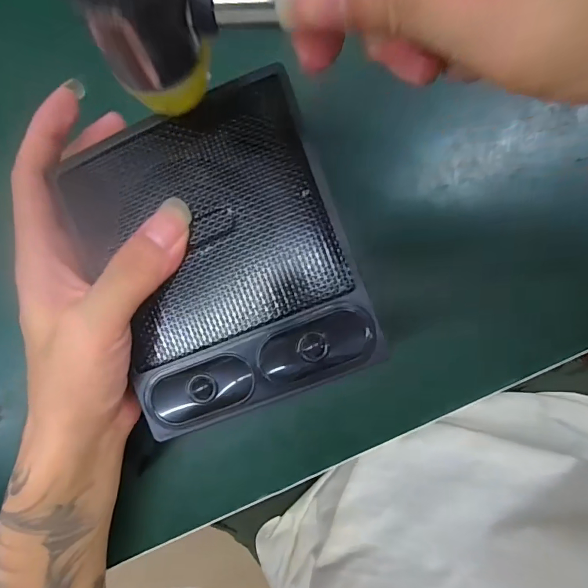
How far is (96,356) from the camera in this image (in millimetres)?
170

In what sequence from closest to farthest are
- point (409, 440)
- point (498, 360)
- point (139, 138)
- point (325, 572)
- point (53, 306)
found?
point (53, 306) < point (139, 138) < point (498, 360) < point (325, 572) < point (409, 440)

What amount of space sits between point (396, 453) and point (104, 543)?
0.946ft

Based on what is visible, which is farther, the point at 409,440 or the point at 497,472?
the point at 409,440

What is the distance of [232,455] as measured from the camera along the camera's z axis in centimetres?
28.8

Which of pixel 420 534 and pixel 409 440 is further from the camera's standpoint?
pixel 409 440

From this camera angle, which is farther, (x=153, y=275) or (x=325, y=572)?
(x=325, y=572)

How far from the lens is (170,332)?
203 millimetres

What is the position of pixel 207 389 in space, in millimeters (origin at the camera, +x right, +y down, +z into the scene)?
(-42, 47, 202)

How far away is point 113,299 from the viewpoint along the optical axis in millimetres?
173

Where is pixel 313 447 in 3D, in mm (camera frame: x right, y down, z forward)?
(12, 105, 285)

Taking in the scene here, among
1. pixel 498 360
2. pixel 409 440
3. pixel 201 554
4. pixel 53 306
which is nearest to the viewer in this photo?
pixel 53 306

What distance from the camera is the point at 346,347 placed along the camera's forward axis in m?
0.203

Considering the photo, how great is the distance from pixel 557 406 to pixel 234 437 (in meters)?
0.356

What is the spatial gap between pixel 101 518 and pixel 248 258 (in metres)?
0.175

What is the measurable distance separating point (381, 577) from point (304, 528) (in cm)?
11.2

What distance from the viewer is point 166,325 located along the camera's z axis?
0.201m

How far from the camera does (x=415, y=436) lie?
0.432 m

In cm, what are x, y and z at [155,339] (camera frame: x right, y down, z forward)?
(-6.7, 2.3, 20.1)

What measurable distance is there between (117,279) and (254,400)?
0.082 meters

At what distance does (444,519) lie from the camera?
0.379 metres

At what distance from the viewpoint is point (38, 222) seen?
7.51 inches

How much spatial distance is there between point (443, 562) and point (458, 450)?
0.100 m
